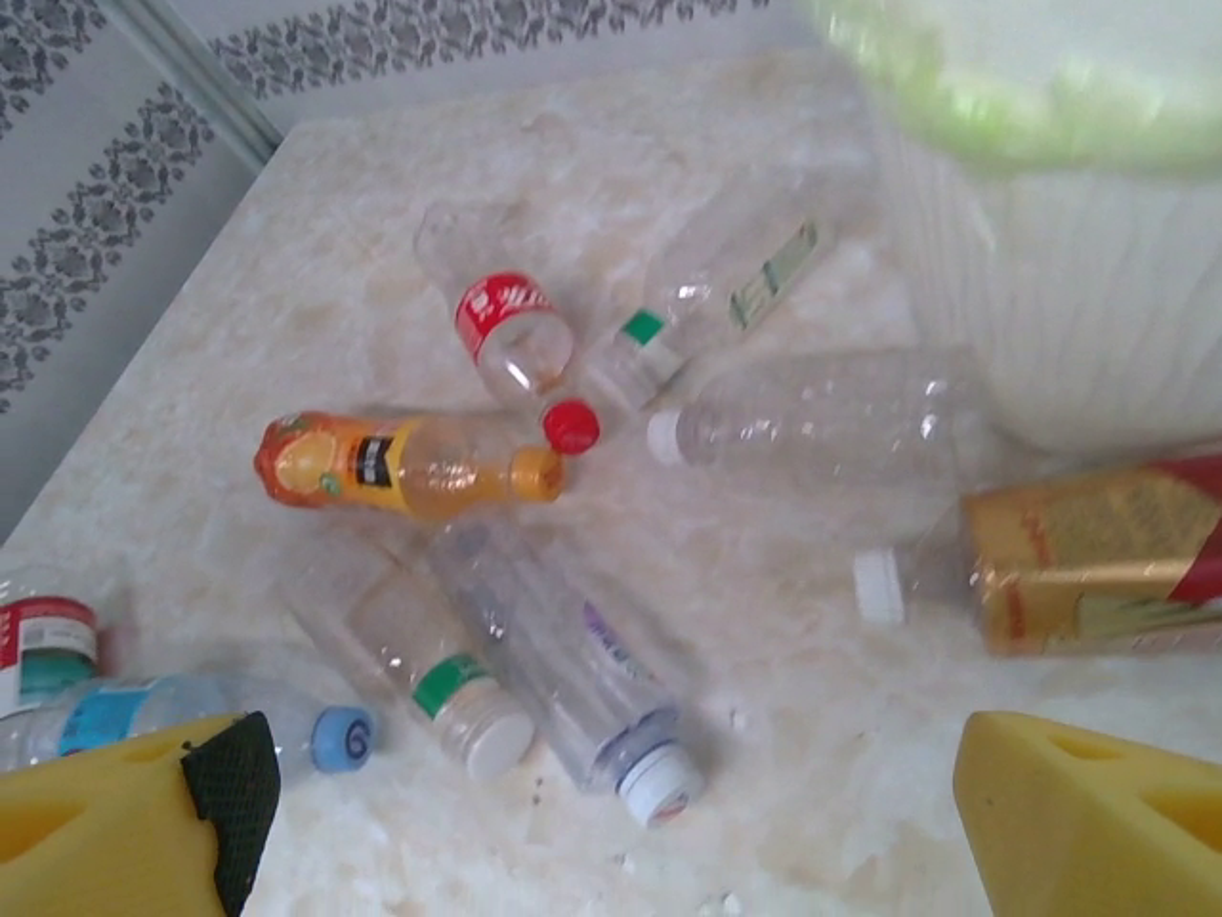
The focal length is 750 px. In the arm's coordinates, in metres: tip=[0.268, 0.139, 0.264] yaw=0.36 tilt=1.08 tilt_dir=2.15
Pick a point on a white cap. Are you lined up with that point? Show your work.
White cap: at (663, 782)
Going straight down, the gripper lands at: (865, 889)
Gap right in the image ≈ -0.066 m
Gap up in the image ≈ 0.038 m
Image right, in the arm's axes = (cos(yaw), sin(yaw)) = (cos(0.36), sin(0.36)) = (0.936, 0.352)
Image up, in the arm's axes = (-sin(yaw), cos(yaw)) = (-0.352, 0.936)
Move = gap right × image right + gap up × image up = -0.066 × (0.936, 0.352) + 0.038 × (-0.352, 0.936) = (-0.075, 0.012) m
Goal = tip + move = (0.268, 0.139) + (-0.075, 0.012) = (0.193, 0.151) m
Distance to move = √((-0.075)² + 0.012²) = 0.076 m
Lined up (within 0.02 m)? 0.076 ≥ 0.02, so no
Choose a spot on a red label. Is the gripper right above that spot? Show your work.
Red label: at (499, 297)
Going straight down, the gripper lands at: (865, 889)
Gap right in the image ≈ -0.146 m
Gap up in the image ≈ 0.313 m
Image right, in the arm's axes = (cos(yaw), sin(yaw)) = (cos(0.36), sin(0.36)) = (0.936, 0.352)
Image up, in the arm's axes = (-sin(yaw), cos(yaw)) = (-0.352, 0.936)
Move = gap right × image right + gap up × image up = -0.146 × (0.936, 0.352) + 0.313 × (-0.352, 0.936) = (-0.247, 0.242) m
Goal = tip + move = (0.268, 0.139) + (-0.247, 0.242) = (0.021, 0.381) m
Distance to move = √((-0.247)² + 0.242²) = 0.346 m
Lined up (within 0.02 m)? 0.346 ≥ 0.02, so no
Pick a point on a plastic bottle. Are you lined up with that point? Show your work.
Plastic bottle: at (520, 342)
Going straight down, the gripper lands at: (865, 889)
Gap right in the image ≈ -0.139 m
Gap up in the image ≈ 0.286 m
Image right, in the arm's axes = (cos(yaw), sin(yaw)) = (cos(0.36), sin(0.36)) = (0.936, 0.352)
Image up, in the arm's axes = (-sin(yaw), cos(yaw)) = (-0.352, 0.936)
Move = gap right × image right + gap up × image up = -0.139 × (0.936, 0.352) + 0.286 × (-0.352, 0.936) = (-0.231, 0.219) m
Goal = tip + move = (0.268, 0.139) + (-0.231, 0.219) = (0.037, 0.358) m
Distance to move = √((-0.231)² + 0.219²) = 0.318 m
Lined up (within 0.02 m)? 0.318 ≥ 0.02, so no
